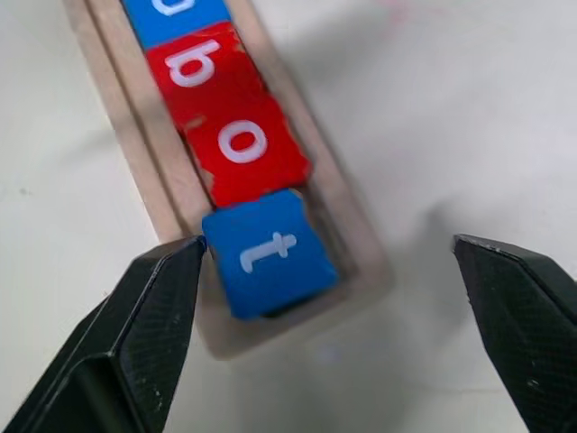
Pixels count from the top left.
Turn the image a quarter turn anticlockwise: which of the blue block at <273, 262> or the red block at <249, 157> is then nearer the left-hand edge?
the red block
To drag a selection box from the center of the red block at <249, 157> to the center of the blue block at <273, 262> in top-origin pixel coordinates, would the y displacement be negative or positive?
positive
